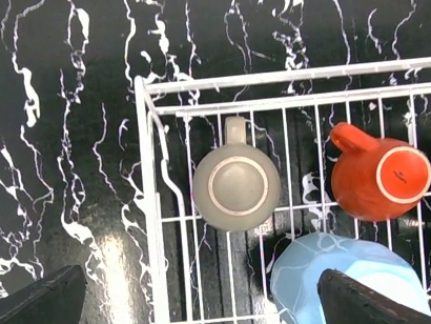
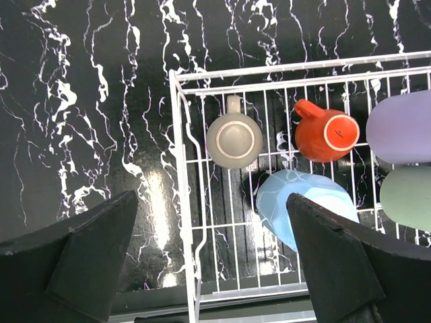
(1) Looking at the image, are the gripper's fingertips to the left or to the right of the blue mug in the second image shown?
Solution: left
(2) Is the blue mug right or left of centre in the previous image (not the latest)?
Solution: right
